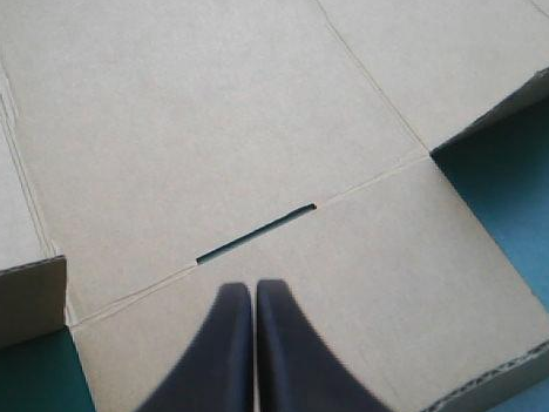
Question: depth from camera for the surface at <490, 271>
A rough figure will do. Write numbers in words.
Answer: twenty-five centimetres

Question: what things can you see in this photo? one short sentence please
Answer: a piece of creased brown cardboard with a slot in it, a dark gripper, and a dark teal surface underneath.

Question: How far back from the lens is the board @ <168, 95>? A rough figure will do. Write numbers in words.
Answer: twenty-seven centimetres

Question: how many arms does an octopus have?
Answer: eight

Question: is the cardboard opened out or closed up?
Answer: opened out

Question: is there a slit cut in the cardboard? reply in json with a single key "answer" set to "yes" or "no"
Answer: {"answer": "yes"}

